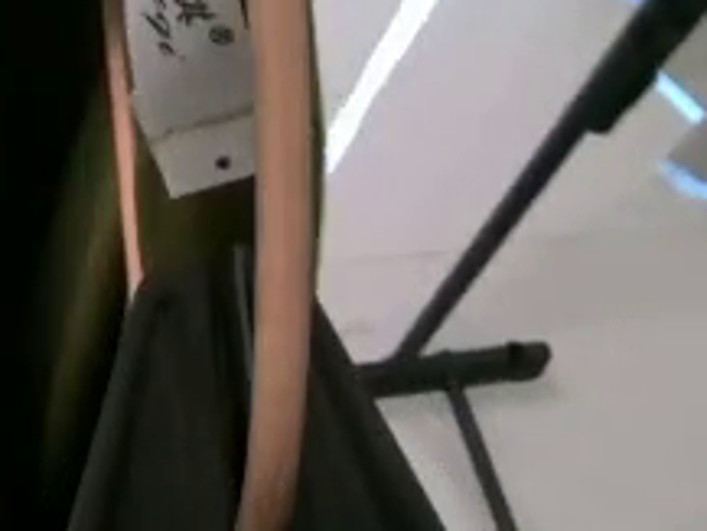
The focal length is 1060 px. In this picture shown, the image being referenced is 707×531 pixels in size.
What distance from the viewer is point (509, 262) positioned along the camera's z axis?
1.39m

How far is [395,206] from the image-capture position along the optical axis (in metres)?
1.39

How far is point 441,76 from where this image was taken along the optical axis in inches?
60.54

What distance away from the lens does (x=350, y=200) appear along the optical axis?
53.79 inches

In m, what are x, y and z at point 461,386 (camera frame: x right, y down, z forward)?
(0.115, 0.138, 1.255)

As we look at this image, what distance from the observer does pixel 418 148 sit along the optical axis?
1452 mm

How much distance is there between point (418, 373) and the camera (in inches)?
48.45

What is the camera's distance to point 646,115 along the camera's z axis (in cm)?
161.4

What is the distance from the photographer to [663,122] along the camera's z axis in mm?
1614

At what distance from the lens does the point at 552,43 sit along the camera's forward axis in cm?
164.0
